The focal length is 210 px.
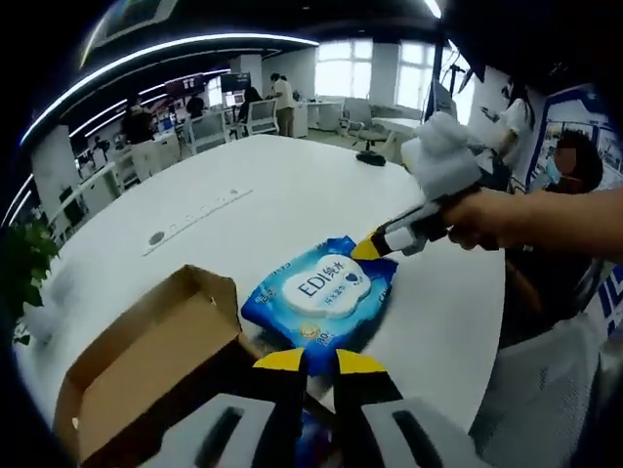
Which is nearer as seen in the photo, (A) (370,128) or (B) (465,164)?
(B) (465,164)

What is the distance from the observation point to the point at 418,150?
0.541ft

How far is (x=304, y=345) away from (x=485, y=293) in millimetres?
302

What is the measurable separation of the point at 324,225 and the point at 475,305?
288 millimetres

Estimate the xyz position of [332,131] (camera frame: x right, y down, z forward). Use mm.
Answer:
(434, -2272, 4126)

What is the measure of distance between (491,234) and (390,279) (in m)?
0.130

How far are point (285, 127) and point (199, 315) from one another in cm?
349.4

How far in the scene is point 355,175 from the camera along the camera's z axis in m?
0.541

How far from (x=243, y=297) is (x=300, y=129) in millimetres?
3963

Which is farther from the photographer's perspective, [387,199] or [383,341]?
[387,199]

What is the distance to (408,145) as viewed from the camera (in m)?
0.176

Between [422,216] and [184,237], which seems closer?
[422,216]

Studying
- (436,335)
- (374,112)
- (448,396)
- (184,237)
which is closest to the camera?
(448,396)

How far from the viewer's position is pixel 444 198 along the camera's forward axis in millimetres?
163

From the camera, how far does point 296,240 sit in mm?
333

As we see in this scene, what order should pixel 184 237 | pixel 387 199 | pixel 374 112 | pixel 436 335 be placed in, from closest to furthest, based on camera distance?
pixel 436 335
pixel 184 237
pixel 387 199
pixel 374 112

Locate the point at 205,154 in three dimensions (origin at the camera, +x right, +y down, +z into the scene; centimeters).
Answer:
(-48.1, -37.0, 80.1)

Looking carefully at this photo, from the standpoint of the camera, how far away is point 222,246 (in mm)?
325

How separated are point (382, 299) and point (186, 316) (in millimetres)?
216

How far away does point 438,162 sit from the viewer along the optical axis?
0.151m

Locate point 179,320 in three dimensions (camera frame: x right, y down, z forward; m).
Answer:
(-0.148, 0.091, 0.178)

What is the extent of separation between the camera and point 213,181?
0.546 meters

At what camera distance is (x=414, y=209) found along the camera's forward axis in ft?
0.720
